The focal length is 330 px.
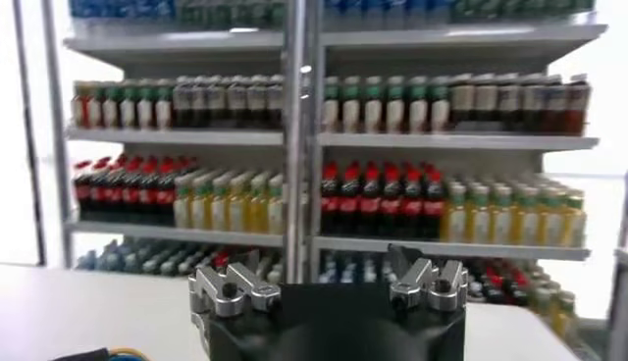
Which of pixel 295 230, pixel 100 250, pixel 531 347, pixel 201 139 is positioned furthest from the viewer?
pixel 100 250

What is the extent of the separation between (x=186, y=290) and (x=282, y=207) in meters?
0.59

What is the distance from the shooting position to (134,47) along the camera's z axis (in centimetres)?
121.3

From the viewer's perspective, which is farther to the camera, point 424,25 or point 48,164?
point 48,164

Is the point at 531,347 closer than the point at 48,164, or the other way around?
the point at 531,347

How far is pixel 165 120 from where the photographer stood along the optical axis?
47.93 inches

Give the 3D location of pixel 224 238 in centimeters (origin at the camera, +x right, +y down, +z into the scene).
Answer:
(-33.8, 19.7, 117.5)

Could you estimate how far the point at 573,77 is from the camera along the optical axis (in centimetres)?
102.9

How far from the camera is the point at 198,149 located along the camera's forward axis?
151.6cm

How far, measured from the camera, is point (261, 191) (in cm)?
118.3

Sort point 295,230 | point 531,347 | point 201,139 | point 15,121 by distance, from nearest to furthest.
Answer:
point 531,347 < point 295,230 < point 201,139 < point 15,121

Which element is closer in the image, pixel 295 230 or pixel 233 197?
pixel 295 230

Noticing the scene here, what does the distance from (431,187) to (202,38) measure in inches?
37.72

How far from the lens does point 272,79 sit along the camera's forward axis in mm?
1158

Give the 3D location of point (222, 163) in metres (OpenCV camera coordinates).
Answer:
(-0.444, -0.098, 1.511)

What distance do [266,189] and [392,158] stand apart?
56.8cm

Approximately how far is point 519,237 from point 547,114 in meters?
0.41

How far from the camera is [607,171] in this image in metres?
1.34

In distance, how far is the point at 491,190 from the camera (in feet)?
3.56

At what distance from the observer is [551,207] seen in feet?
3.40

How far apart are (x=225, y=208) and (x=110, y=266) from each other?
1.759ft

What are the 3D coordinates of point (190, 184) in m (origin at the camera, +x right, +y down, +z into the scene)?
(-0.483, 0.002, 1.235)

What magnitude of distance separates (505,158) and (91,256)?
1.77 m
